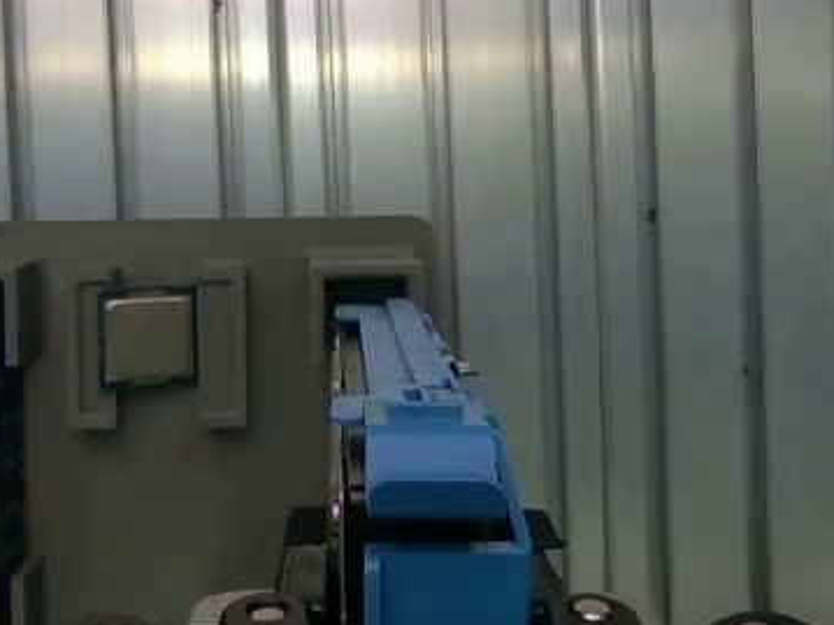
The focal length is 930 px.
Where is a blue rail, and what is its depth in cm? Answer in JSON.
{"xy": [428, 521], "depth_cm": 12.0}
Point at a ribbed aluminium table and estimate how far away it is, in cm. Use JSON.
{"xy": [777, 207], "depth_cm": 35.9}
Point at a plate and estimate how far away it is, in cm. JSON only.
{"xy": [149, 521], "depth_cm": 34.6}
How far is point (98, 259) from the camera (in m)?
0.343
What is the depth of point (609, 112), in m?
0.358
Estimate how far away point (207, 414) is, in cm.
33.7
